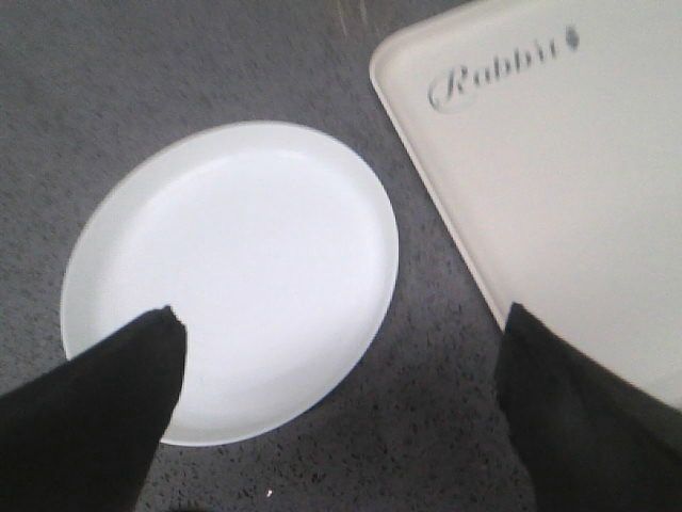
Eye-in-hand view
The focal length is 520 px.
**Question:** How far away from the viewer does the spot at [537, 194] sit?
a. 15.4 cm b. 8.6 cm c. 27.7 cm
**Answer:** c. 27.7 cm

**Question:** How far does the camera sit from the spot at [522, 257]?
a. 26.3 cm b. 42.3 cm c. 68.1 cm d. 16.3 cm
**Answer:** a. 26.3 cm

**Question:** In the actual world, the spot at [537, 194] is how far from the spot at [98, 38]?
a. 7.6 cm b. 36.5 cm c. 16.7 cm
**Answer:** b. 36.5 cm

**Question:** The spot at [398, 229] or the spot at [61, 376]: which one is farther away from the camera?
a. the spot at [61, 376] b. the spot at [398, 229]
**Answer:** b. the spot at [398, 229]

